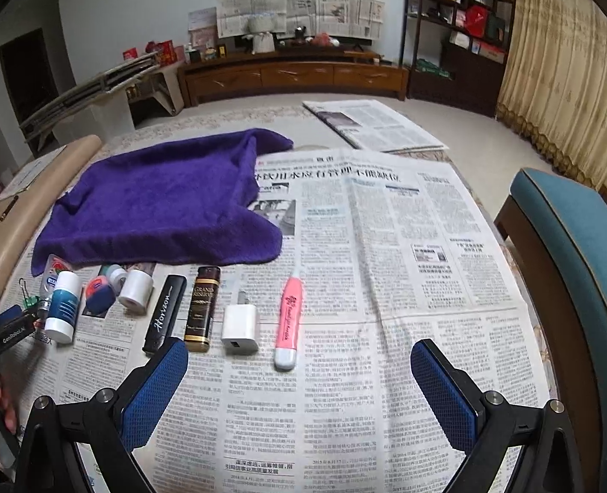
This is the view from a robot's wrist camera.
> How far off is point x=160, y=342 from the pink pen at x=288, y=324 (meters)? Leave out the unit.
0.109
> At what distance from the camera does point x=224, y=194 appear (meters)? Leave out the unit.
0.310
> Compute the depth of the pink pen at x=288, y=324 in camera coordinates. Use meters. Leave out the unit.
0.194
